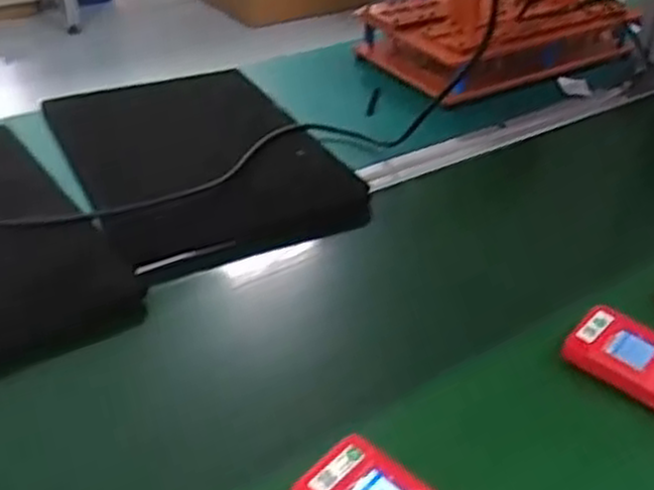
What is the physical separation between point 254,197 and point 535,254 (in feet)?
2.115

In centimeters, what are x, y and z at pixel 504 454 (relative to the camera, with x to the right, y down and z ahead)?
(27.3, 32.1, 121.4)

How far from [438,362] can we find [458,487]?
0.651 feet

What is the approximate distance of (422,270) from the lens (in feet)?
4.282

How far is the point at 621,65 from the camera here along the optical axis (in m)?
1.092

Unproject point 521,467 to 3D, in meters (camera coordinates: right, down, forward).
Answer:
(0.295, 0.337, 1.197)

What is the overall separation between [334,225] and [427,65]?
322 mm

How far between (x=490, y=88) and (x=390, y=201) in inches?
11.15

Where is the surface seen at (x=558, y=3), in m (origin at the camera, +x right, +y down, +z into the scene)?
(0.334, -0.347, 1.106)

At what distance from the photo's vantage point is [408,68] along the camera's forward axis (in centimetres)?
100.1

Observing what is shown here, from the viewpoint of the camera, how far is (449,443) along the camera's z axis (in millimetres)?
1267

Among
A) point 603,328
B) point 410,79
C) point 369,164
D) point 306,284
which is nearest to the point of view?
point 603,328

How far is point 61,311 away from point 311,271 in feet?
2.226

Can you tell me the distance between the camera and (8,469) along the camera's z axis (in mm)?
564

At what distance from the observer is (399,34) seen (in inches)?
39.92

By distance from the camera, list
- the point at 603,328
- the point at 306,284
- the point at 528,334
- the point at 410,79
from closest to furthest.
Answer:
the point at 603,328 < the point at 410,79 < the point at 528,334 < the point at 306,284

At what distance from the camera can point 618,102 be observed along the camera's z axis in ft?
3.431

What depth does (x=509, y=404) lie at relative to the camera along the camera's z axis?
3.940 feet

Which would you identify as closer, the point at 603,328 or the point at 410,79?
the point at 603,328

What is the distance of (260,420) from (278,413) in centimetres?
7.7

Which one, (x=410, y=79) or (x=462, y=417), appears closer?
(x=410, y=79)

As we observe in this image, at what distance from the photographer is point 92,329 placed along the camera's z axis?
0.628 m

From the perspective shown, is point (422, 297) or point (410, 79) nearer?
point (410, 79)
